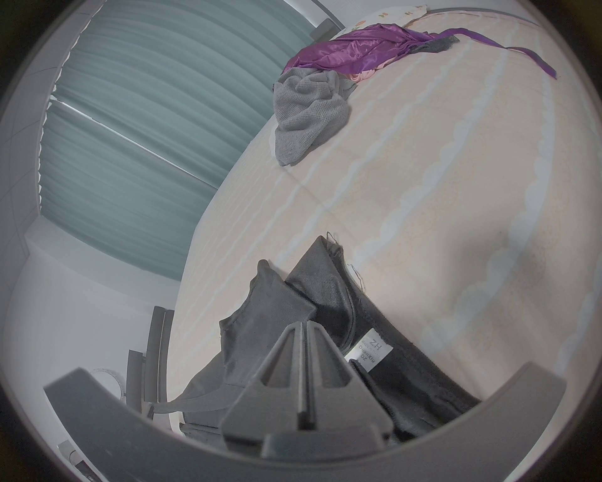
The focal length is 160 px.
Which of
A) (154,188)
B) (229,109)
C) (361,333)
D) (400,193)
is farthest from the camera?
(154,188)

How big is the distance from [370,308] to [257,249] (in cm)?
19.7

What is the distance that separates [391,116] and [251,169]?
0.474 m

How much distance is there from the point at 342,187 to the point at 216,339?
12.41 inches

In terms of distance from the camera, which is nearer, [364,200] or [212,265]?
[364,200]

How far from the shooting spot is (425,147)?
11.4 cm

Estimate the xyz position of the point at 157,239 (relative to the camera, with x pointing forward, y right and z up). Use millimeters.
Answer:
(1561, -1715, 15)

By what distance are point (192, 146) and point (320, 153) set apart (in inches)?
58.64

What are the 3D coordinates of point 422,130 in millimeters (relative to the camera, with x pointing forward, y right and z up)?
(119, 123, 111)

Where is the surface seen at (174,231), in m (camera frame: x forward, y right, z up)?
(1.577, -1.445, 0.111)

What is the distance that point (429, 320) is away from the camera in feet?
0.245

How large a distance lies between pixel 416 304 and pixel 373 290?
0.031 meters

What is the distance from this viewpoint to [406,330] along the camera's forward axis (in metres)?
0.081

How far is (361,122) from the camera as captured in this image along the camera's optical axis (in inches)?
7.62

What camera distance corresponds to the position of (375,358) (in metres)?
0.086

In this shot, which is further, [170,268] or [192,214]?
[170,268]

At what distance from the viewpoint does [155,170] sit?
1.124 meters

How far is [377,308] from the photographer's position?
10.1 cm

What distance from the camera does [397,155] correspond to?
0.133 meters

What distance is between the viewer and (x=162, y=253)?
1709mm

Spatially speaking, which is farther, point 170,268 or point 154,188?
point 170,268

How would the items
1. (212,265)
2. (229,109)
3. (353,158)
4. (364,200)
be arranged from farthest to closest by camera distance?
(229,109), (212,265), (353,158), (364,200)

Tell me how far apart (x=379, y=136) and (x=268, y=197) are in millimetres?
219
